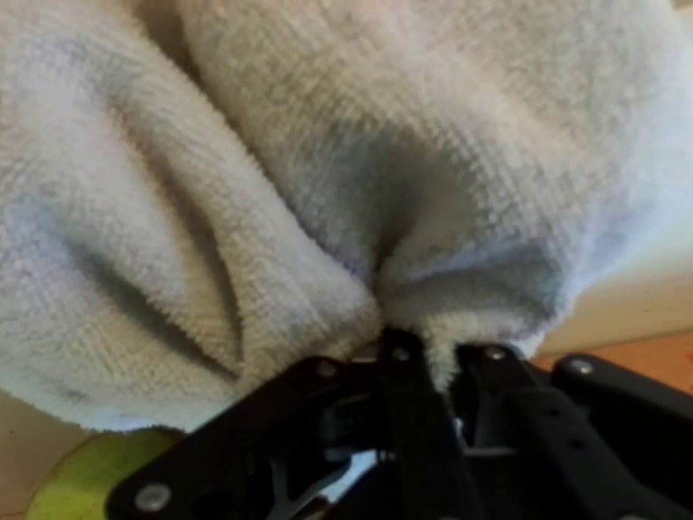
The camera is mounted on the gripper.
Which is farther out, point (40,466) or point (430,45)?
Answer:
Point (40,466)
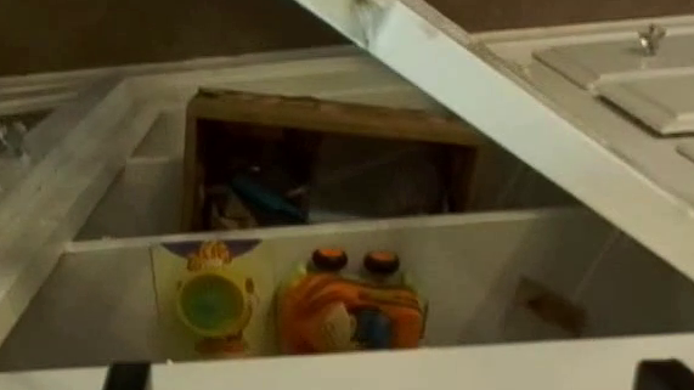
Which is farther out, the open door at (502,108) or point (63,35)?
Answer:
Point (63,35)
